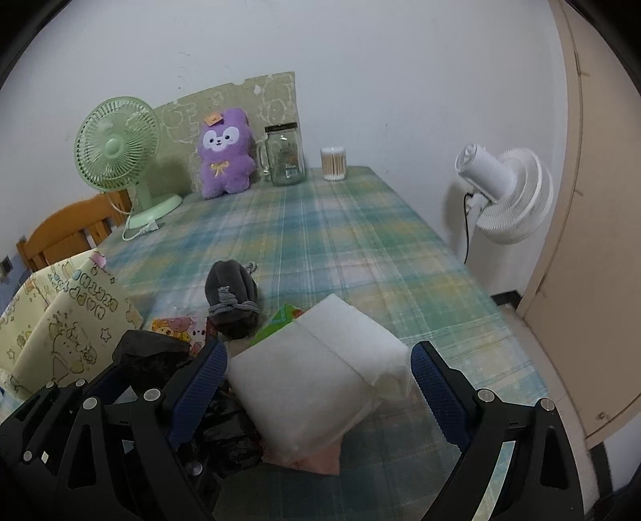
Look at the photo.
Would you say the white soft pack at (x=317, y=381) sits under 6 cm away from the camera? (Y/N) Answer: N
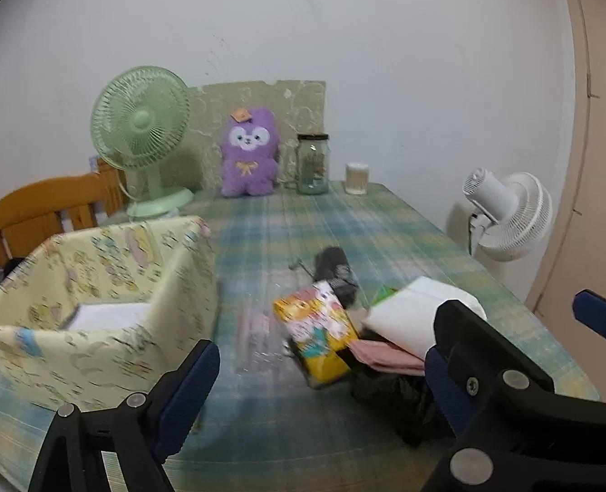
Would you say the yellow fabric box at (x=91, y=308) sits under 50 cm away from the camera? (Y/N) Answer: Y
